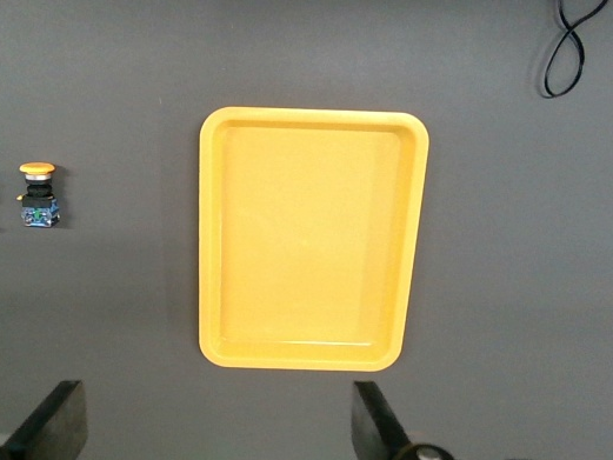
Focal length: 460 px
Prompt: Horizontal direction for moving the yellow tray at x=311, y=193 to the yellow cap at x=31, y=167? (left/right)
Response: left

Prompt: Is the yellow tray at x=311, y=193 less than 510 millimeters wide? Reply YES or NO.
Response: YES

